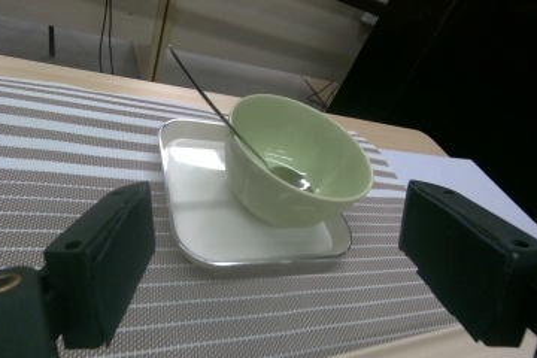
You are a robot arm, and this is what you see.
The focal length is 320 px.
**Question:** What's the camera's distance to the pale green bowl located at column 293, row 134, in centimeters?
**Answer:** 29.8 centimeters

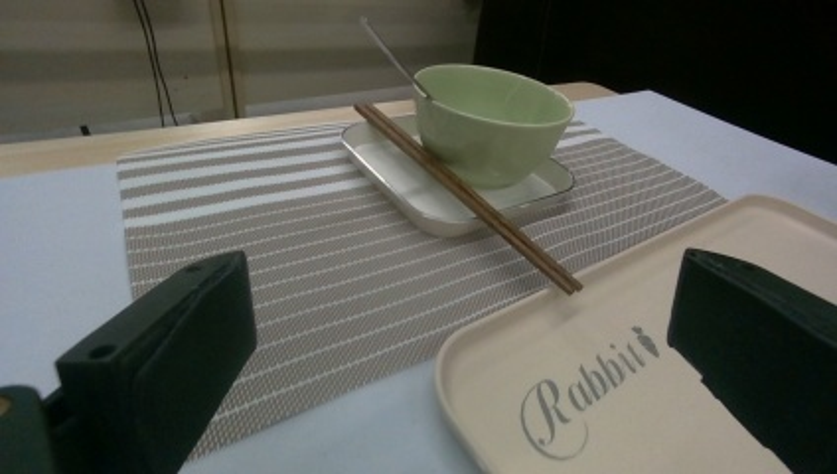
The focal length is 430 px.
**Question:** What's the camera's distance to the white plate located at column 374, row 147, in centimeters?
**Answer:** 36.0 centimeters

